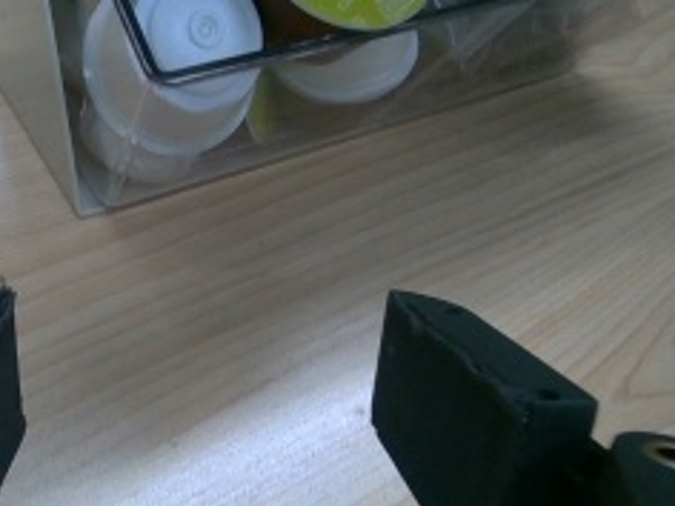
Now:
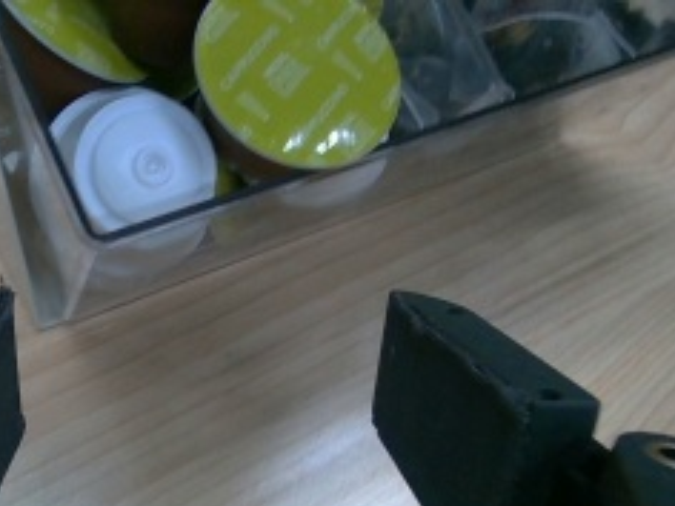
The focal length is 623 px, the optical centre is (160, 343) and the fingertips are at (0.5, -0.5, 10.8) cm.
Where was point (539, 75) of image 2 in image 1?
out of view
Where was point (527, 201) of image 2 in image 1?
[544, 122]
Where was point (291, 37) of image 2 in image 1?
out of view
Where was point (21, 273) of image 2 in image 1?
[66, 158]
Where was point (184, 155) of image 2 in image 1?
[234, 21]
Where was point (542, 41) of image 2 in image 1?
out of view
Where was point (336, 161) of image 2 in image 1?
[377, 24]
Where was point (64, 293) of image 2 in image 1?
[106, 179]
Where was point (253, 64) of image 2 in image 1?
out of view
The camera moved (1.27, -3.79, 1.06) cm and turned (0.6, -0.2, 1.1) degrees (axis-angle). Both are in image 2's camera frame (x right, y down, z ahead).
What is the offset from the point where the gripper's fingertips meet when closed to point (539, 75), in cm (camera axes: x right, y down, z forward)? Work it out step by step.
In image 1: out of view, so can't triangulate
Depth ≈ 19.9 cm
Right of the camera ≈ 12.2 cm
Down from the camera ≈ -8.7 cm
From the fingertips = (right, down, depth) − fingertips = (12.2, -8.7, 19.9) − (0.5, -0.5, 10.8) = (11.7, -8.2, 9.1) cm
Between the fingers? no
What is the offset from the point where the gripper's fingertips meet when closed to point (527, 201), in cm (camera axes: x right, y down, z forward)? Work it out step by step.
In image 1: (544, 122)
Lens distortion: small
Without the rotation = (544, 122) rotated by (-0.6, 0.2, -1.1) degrees = (541, 122)
Disparity in y = 122 − 201 = -79 px
Pixels from centre = 122 − 343 = -221 px
Depth = (focal length × move down − pixels from centre × move ahead) / disparity = (623 × (-3.79) − (-221) × 1.06) / (-79) = (-2361.17 − (-234.26)) / (-79) = -2126.91 / (-79) = 26.9 cm
Right of the camera ≈ 16.0 cm
Down from the camera ≈ -6.2 cm
From the fingertips = (right, down, depth) − fingertips = (16.0, -6.2, 26.9) − (0.5, -0.5, 10.8) = (15.5, -5.7, 16.1) cm
Between the fingers? no
